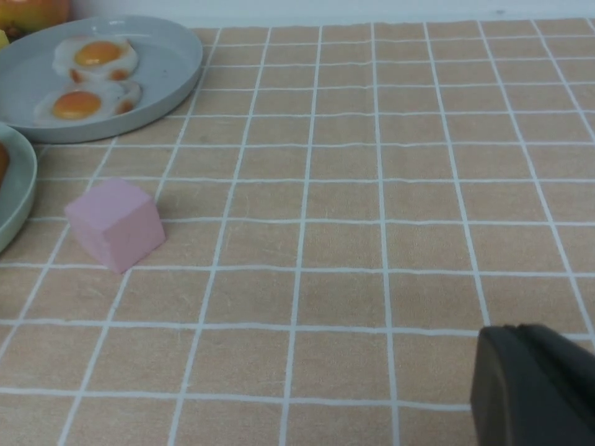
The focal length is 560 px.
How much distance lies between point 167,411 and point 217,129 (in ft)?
0.794

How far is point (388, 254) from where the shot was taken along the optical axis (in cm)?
33.9

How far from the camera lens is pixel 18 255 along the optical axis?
0.346m

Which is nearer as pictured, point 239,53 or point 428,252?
point 428,252

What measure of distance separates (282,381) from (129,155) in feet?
0.750

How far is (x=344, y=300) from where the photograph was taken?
31.4 centimetres

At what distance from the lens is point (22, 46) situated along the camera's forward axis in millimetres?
520

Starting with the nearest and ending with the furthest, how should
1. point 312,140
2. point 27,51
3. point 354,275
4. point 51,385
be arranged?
point 51,385
point 354,275
point 312,140
point 27,51

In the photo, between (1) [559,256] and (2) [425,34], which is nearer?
(1) [559,256]

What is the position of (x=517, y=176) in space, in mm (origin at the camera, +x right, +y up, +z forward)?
(149, 31, 388)

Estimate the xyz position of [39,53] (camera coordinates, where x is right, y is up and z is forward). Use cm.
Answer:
(-24.3, 16.0, 52.8)

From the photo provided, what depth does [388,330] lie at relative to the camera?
29.8cm

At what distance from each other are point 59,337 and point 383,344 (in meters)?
0.173

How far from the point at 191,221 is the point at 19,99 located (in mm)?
229

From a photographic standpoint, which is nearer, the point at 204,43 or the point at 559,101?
the point at 559,101

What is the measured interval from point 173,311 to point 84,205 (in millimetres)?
83

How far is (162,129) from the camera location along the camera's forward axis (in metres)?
0.447

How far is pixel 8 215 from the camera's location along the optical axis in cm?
36.5

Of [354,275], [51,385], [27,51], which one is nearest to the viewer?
[51,385]

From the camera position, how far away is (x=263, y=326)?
30.2 cm

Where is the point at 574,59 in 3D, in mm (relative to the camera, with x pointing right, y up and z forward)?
(244, 145, 505)

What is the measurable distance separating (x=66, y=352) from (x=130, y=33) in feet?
1.223

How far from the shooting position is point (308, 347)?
0.957ft
